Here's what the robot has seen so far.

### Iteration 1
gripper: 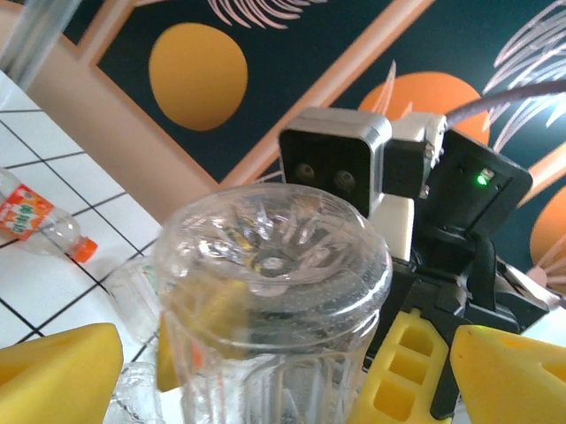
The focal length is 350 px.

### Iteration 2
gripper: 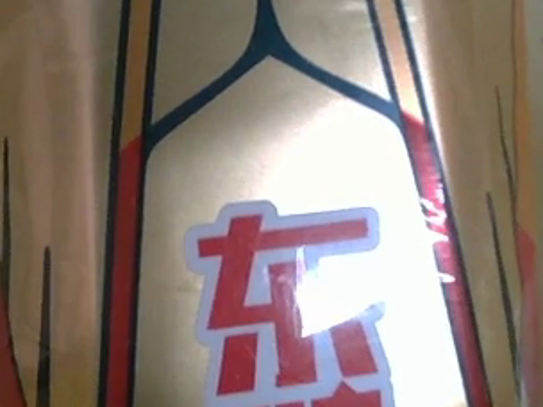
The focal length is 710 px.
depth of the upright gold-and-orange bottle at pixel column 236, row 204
Maybe 66 millimetres.
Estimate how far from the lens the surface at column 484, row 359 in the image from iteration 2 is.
The camera is 68 millimetres from the surface at column 484, row 359 in the image from iteration 2.
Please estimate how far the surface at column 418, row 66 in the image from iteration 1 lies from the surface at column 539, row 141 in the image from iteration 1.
Roughly 229 millimetres in a straight line.
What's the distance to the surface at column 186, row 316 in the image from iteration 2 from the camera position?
Around 66 millimetres.
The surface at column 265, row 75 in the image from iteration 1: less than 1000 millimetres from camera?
Yes
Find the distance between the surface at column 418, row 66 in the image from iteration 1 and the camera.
Depth: 549 millimetres.
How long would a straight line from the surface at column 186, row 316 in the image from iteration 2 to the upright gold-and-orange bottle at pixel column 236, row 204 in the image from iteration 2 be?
That's roughly 11 millimetres.
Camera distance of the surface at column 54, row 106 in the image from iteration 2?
Around 66 millimetres.
